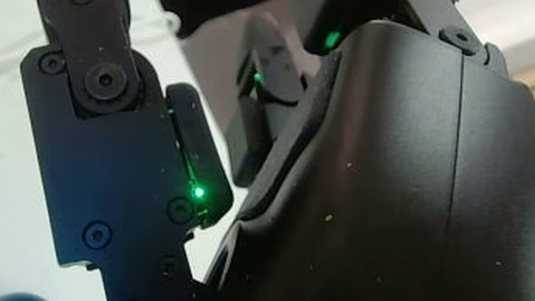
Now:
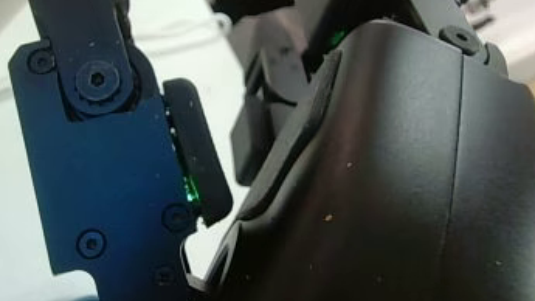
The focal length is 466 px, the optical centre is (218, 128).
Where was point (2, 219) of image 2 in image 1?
out of view
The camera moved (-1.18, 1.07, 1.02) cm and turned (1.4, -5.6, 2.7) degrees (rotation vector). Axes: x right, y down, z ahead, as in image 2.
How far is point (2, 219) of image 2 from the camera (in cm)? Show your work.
Same point in image 1: out of view, so can't triangulate
Estimated depth ≈ 25.4 cm
